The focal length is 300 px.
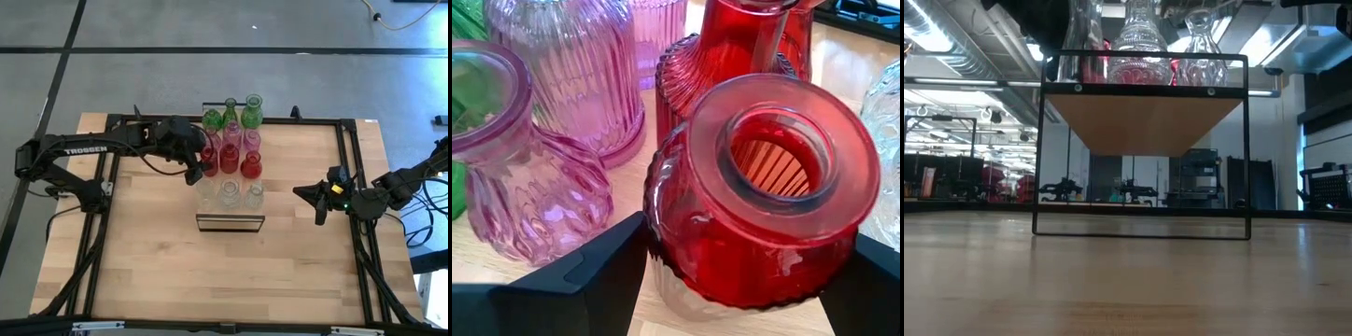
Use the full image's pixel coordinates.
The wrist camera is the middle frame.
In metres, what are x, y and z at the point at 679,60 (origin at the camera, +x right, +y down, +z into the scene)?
(0.001, -0.040, 0.114)

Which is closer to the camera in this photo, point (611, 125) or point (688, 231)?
point (688, 231)

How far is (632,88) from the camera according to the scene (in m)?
0.160

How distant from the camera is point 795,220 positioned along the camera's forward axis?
60 mm

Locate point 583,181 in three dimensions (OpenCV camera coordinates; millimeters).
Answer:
(-39, 6, 131)

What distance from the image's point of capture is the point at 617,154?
0.183m

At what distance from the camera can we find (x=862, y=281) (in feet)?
0.226

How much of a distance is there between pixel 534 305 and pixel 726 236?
4.0cm

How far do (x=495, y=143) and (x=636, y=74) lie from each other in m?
0.089

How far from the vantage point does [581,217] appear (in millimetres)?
134

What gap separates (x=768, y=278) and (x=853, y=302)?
2.5cm

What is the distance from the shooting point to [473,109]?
91 mm

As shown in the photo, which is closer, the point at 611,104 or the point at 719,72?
the point at 719,72

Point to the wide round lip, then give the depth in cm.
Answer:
[754,197], 6.3 cm

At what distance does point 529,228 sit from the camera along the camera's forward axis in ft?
0.401

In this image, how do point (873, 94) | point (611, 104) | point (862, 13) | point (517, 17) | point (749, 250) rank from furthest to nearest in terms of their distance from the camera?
point (862, 13) → point (873, 94) → point (611, 104) → point (517, 17) → point (749, 250)

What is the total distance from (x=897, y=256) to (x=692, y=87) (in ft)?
0.262

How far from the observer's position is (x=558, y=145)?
0.402 feet
